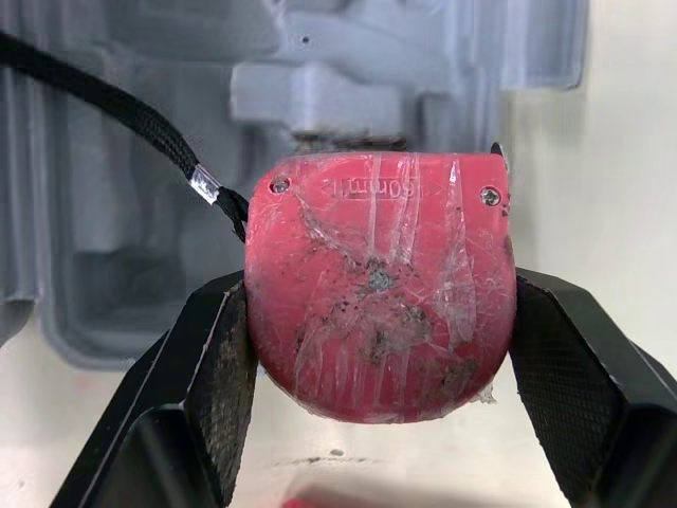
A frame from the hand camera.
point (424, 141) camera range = 4.4 in
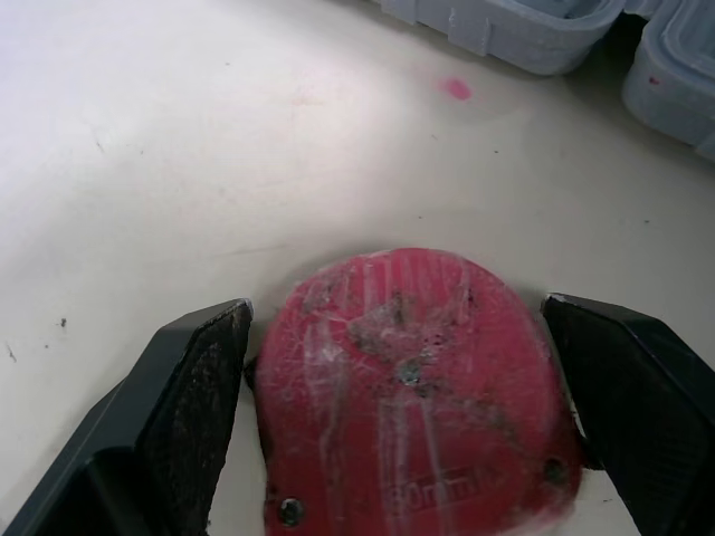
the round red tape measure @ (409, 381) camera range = 3.1 in
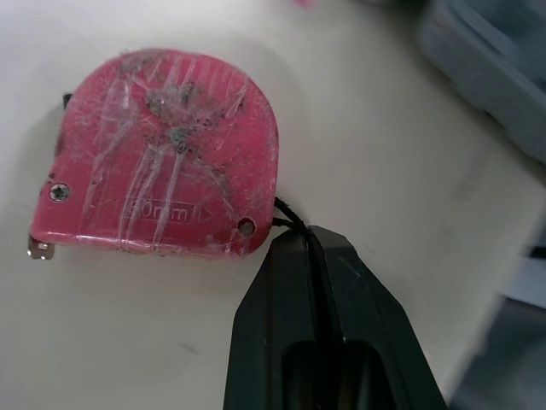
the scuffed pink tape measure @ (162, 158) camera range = 3.2 in
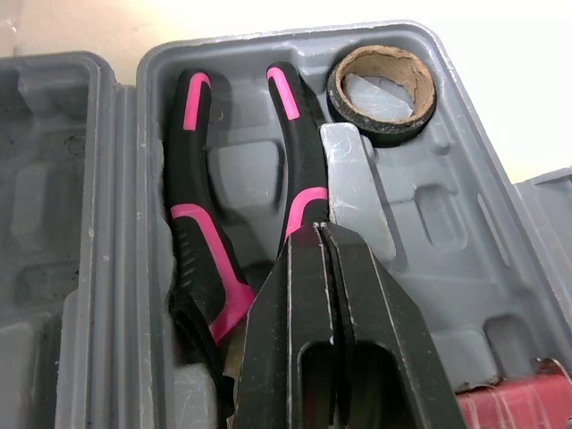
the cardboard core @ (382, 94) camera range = 5.0 in
